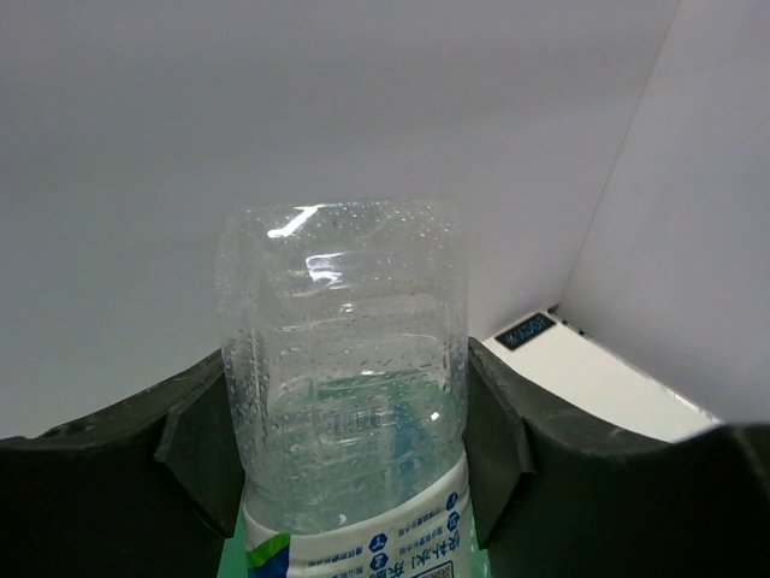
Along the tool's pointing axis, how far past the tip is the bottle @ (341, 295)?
The bottle @ (341, 295): 1.1 cm.
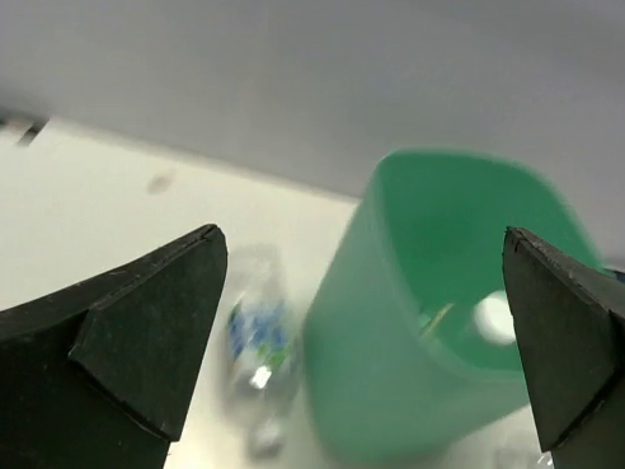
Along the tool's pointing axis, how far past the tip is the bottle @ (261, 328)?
The bottle @ (261, 328): 11.6 cm.
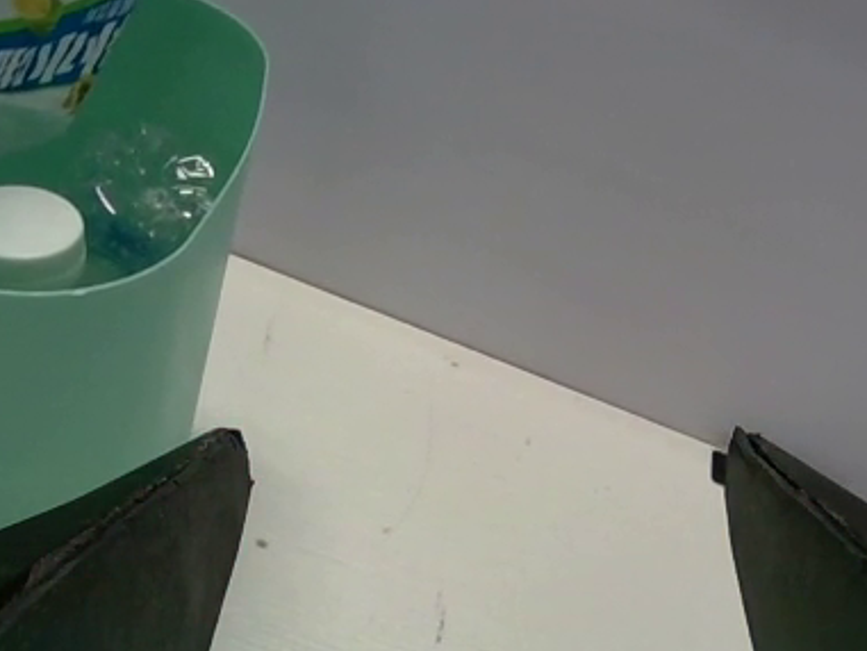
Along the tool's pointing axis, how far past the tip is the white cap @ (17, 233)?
The white cap @ (17, 233): 13.4 cm.
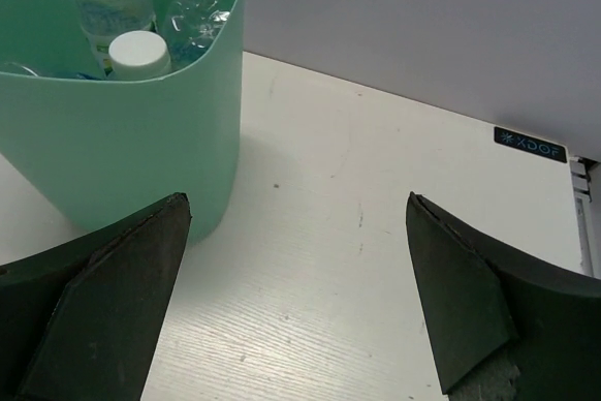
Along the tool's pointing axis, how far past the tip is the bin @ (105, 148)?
The bin @ (105, 148): 9.9 cm.
